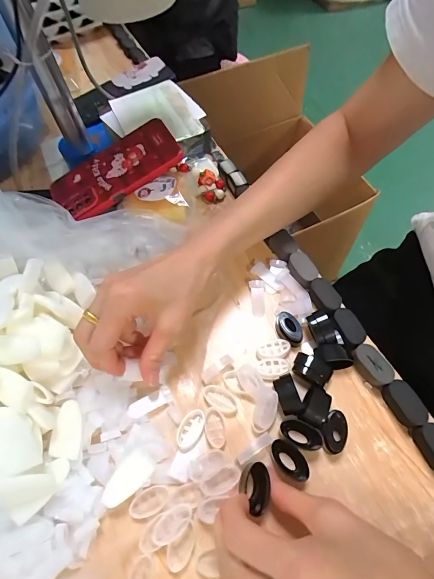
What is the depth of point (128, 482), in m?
0.251
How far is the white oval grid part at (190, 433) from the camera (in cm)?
28.3
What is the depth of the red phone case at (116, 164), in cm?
40.4
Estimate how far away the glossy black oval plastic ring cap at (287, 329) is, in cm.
31.8
